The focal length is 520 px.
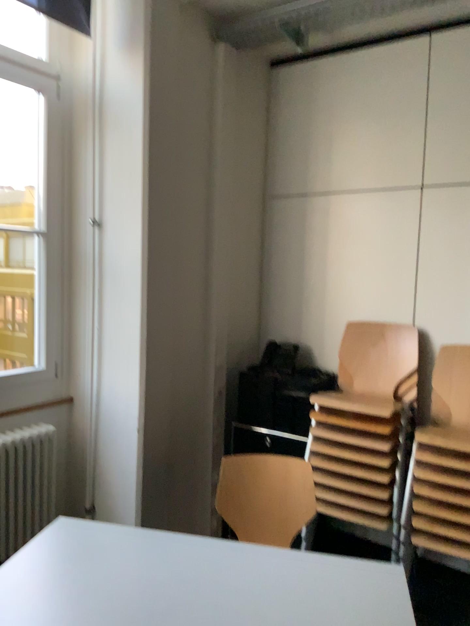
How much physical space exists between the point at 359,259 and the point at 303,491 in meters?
1.43

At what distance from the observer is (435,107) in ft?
9.26

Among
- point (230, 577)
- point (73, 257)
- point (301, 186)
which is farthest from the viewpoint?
point (301, 186)

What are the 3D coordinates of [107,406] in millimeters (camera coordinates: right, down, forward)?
(-677, 535, 2793)

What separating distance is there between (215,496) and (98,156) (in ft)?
6.07

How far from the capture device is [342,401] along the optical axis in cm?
288

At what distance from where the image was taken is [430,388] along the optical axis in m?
2.91

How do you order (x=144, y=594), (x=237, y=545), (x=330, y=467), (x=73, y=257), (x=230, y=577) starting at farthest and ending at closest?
1. (x=73, y=257)
2. (x=330, y=467)
3. (x=237, y=545)
4. (x=230, y=577)
5. (x=144, y=594)

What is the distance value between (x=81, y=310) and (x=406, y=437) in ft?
5.99

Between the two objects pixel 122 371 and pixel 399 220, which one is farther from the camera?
pixel 399 220

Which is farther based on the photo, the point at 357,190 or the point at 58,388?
the point at 357,190

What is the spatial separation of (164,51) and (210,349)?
164 centimetres

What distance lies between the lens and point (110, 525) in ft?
6.29

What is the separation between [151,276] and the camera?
2.64 m

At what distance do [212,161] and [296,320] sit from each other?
112 centimetres

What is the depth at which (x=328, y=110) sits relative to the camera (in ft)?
10.5

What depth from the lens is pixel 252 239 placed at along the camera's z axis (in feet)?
11.2

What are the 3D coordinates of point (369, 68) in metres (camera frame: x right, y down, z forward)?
(0.79, -1.39, 3.04)

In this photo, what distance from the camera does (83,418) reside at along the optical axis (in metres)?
2.90

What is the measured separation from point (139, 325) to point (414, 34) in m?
2.17

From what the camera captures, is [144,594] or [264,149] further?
[264,149]

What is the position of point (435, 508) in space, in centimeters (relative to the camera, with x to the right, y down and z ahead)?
(90, 91, 233)

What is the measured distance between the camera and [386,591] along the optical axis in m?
1.52
